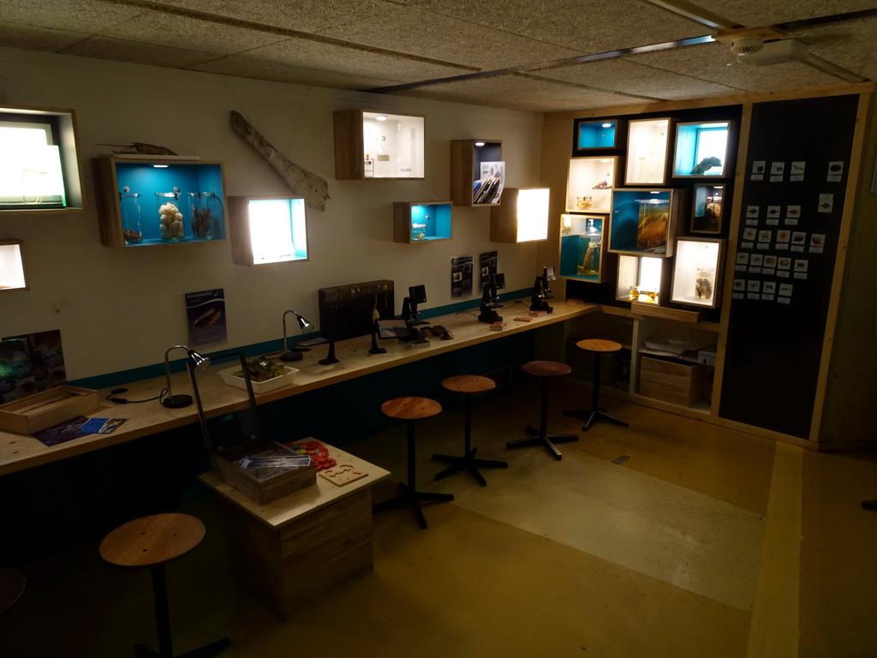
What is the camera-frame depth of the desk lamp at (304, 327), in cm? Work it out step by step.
Opposite edges: (293, 310), (290, 361)
True size across the line of sight ≈ 33.9 cm
Size in the image = √((293 - 290)² + (361 - 310)²) = 51 px
Focal length ≈ 620 px
Depth = focal length × true size / size in the image = 620 × 33.9 / 51 = 412.1 cm
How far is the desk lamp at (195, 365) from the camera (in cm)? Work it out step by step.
Opposite edges: (181, 344), (181, 408)
True size across the line of sight ≈ 33.3 cm
Size in the image = 408 - 344 = 64 px
Depth = focal length × true size / size in the image = 620 × 33.3 / 64 = 322.6 cm
